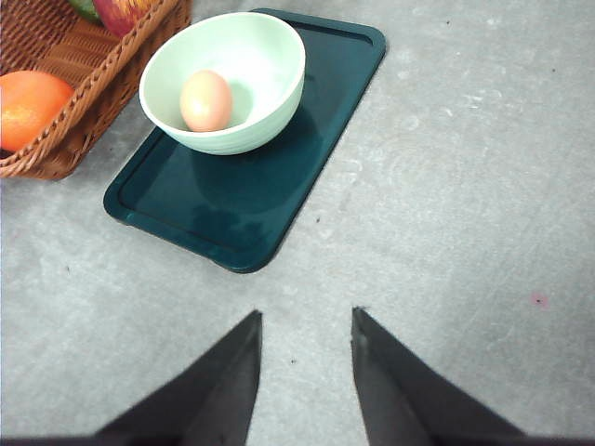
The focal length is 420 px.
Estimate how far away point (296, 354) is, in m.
0.279
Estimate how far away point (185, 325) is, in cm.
30.0
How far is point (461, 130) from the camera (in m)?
0.342
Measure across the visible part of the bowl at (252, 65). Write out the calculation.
Real span ~ 12.7 cm
Edges: (139, 83), (303, 83)
Span in the image = 303 - 139 = 164 px
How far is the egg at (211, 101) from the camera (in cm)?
34.1
